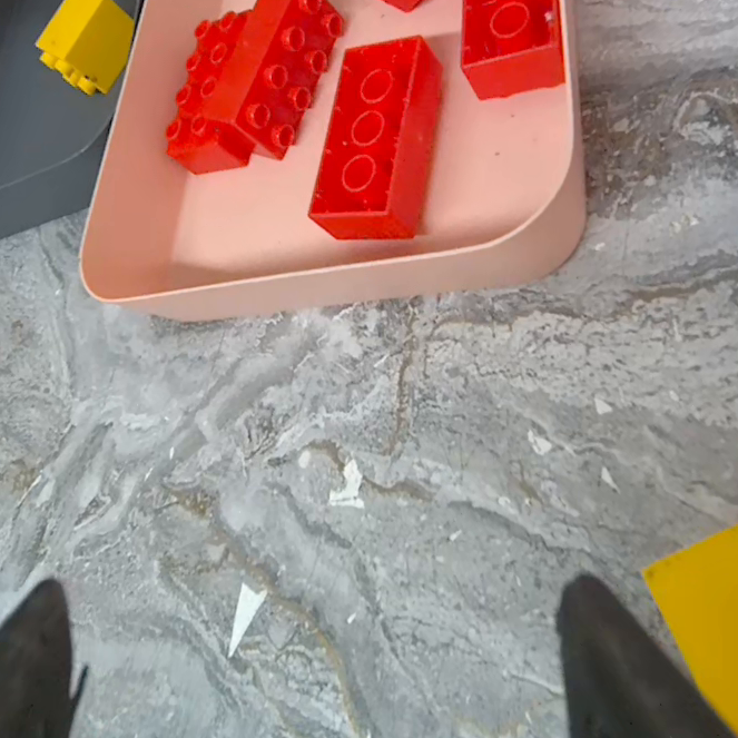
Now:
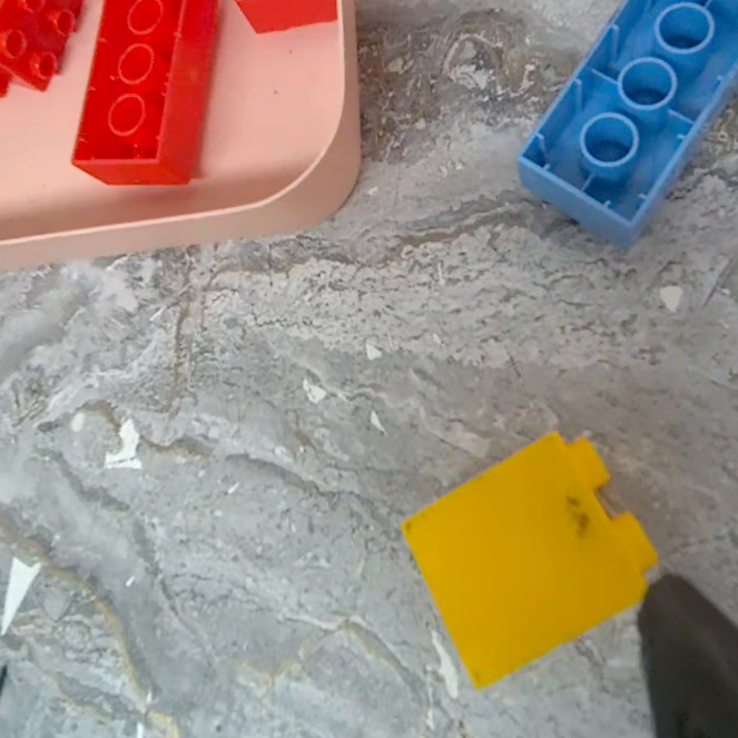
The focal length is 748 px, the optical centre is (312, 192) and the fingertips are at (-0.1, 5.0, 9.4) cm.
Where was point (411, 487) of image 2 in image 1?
[649, 549]
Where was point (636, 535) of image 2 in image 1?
out of view
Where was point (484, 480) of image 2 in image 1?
[735, 530]
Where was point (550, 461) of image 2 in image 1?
out of view
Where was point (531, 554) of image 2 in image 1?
out of view
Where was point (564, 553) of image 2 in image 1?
out of view
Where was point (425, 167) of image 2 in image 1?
[656, 223]
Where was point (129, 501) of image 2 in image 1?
[352, 539]
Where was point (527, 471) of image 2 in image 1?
out of view
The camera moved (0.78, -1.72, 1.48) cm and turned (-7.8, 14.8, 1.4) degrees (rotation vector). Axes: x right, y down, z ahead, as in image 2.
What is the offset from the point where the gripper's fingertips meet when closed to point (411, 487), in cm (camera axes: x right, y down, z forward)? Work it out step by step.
In image 1: (649, 549)
Lens distortion: small
With the camera's turn undone = (649, 549) rotated by (7.8, -14.8, -1.4) degrees = (432, 404)
Shift in y = 404 - 487 = -83 px
Pixels from centre = 404 - 192 = 212 px
Depth = (focal length * move down - pixels from centre * move ahead) / shift = (748 * (-1.72) - 212 * 1.48) / (-83) = (-1286.56 - 313.76) / (-83) = -1600.32 / (-83) = 19.3 cm
Right of the camera ≈ 2.6 cm
Down from the camera ≈ 7.1 cm
Offset = (right, down, depth) - fingertips = (2.6, 7.1, 19.3) - (-0.1, 5.0, 9.4) = (2.7, 2.1, 9.9) cm
Would the fingertips close on that exact spot? no
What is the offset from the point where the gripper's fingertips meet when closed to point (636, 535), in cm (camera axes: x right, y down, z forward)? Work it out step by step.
In image 1: out of view, so can't triangulate
Depth ≈ 14.8 cm
Right of the camera ≈ 6.5 cm
Down from the camera ≈ 6.4 cm
Offset = (right, down, depth) - fingertips = (6.5, 6.4, 14.8) - (-0.1, 5.0, 9.4) = (6.6, 1.4, 5.4) cm
Would the fingertips close on that exact spot? no
